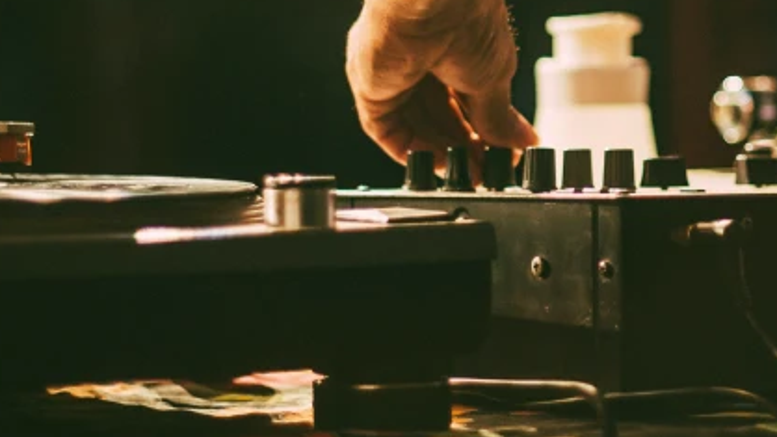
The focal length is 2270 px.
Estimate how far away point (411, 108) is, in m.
1.305
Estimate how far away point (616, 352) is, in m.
1.046
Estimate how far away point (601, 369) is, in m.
1.057
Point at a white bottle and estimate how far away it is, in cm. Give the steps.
Pixel: (593, 90)
Opposite edges: (584, 15), (603, 179)
Span in the image = sqrt((603 - 584)**2 + (179 - 15)**2) = 165 px
True span ~ 11.0 cm
Distance = focal length * true span / span in the image = 2270 * 11.0 / 165 = 151.3 cm
